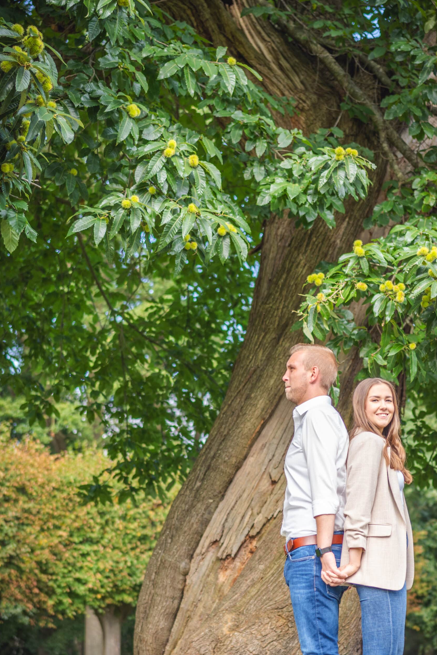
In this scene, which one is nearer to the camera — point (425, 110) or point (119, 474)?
point (425, 110)

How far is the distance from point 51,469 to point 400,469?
17811mm

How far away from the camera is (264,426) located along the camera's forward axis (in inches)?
252

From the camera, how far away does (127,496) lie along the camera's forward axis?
870 cm

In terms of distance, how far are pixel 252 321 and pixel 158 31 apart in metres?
2.46

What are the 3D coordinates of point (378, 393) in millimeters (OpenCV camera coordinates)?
(760, 312, 3795)

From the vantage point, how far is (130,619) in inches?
1098

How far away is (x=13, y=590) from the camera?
19189 mm

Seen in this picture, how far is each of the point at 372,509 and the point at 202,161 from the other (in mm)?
2458

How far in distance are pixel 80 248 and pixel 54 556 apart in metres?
13.1

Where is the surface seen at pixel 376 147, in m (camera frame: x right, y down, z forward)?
(1.35, -1.53, 6.90)

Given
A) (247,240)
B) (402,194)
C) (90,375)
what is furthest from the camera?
(90,375)

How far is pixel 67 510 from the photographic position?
20.5 meters

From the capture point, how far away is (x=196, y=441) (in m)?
9.41

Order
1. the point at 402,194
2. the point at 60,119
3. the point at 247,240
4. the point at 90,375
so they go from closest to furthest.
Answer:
the point at 60,119, the point at 247,240, the point at 402,194, the point at 90,375

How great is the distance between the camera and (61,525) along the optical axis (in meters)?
20.3

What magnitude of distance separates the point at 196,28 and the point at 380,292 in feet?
10.2

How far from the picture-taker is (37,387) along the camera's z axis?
30.8 ft

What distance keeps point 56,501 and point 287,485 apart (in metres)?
17.3

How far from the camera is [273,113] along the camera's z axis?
667 cm

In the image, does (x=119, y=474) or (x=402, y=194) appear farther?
(x=119, y=474)

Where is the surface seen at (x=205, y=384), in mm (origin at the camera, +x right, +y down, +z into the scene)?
(-153, 653, 9165)
